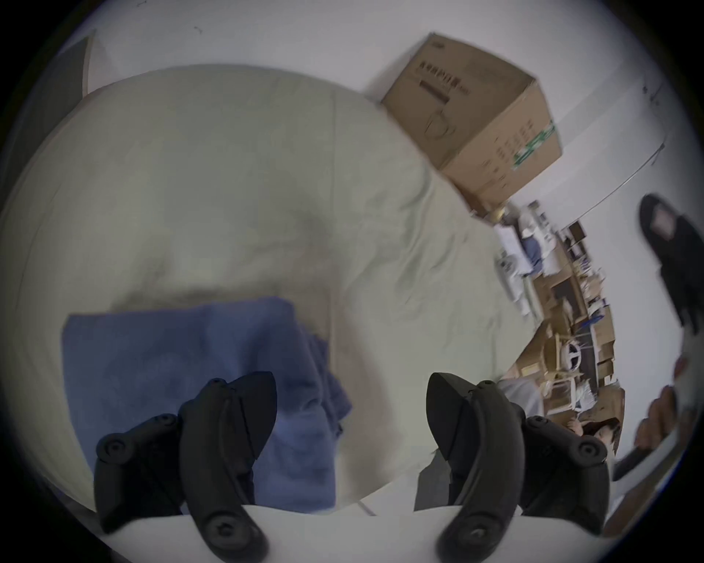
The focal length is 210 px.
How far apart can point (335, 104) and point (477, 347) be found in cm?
72.3

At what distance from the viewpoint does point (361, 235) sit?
27.6cm

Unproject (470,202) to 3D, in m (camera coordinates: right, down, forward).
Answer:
(0.414, -0.280, 0.625)

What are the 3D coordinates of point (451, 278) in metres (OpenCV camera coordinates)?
(0.178, -0.007, 0.347)

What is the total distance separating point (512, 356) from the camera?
1.218 feet

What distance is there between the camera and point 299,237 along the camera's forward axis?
22.8cm

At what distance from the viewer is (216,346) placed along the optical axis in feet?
0.45

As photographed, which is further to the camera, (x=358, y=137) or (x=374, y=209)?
(x=358, y=137)

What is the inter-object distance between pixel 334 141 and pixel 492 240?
56.9 centimetres

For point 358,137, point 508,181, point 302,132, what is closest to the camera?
point 302,132

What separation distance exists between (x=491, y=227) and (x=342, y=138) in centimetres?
60.9

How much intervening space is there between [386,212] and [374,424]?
29.9 centimetres

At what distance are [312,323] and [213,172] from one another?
228 mm

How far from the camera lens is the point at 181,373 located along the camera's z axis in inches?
4.52

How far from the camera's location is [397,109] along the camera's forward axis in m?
0.71

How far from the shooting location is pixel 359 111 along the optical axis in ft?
1.74

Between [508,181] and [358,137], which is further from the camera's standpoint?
[508,181]

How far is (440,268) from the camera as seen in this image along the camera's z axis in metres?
0.34

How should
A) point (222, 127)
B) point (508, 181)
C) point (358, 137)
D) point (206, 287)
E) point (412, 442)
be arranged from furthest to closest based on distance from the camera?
point (508, 181)
point (358, 137)
point (222, 127)
point (412, 442)
point (206, 287)

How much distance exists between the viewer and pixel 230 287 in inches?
6.69

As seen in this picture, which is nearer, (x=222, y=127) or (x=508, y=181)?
(x=222, y=127)

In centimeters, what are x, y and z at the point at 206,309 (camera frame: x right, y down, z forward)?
(-11.7, 2.2, 14.0)

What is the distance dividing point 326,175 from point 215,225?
0.610 ft
